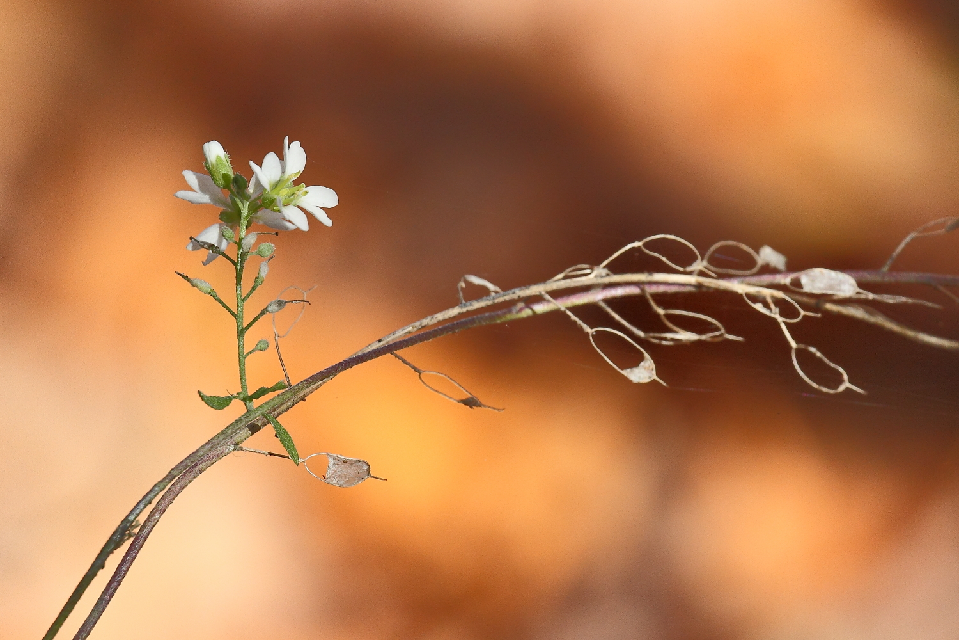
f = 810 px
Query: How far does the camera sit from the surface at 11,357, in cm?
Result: 11.3 cm.
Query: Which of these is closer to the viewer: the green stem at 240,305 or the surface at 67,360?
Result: The green stem at 240,305.
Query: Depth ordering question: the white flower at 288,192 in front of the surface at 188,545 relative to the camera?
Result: Yes.
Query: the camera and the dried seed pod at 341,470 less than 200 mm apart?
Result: Yes.
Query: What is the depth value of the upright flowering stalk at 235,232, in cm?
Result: 8.7 cm.
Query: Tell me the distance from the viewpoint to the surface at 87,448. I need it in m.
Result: 0.113 m.
